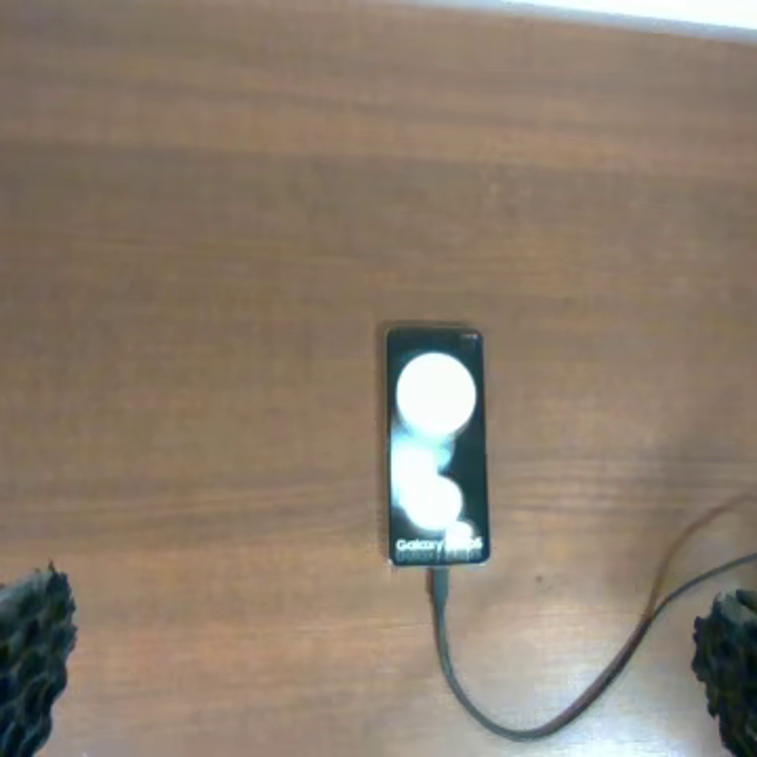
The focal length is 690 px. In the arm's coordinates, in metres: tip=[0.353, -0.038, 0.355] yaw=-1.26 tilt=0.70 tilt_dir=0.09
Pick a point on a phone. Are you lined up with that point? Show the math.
Phone: at (434, 354)
Spot straight below the gripper: (290, 553)
Gap right in the image ≈ 0.093 m
Gap up in the image ≈ 0.139 m
Image right, in the arm's axes = (cos(yaw), sin(yaw)) = (cos(-1.26), sin(-1.26)) = (0.306, -0.952)
Image up, in the arm's axes = (-sin(yaw), cos(yaw)) = (0.952, 0.306)
Move = gap right · image right + gap up · image up = 0.093 · (0.306, -0.952) + 0.139 · (0.952, 0.306) = (0.161, -0.046) m
Target = tip + move = (0.353, -0.038) + (0.161, -0.046) = (0.514, -0.084) m
Distance to move = √(0.161² + (-0.046)²) = 0.167 m
Lined up (within 0.02 m)? 0.167 ≥ 0.02, so no
